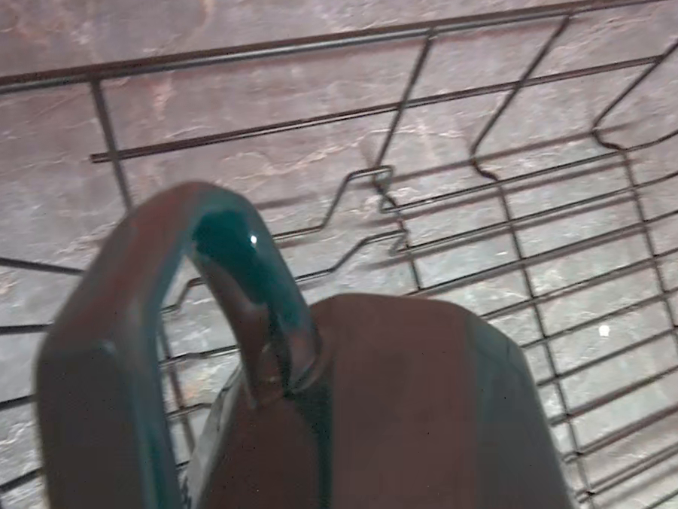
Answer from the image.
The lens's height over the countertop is 31.1 cm.
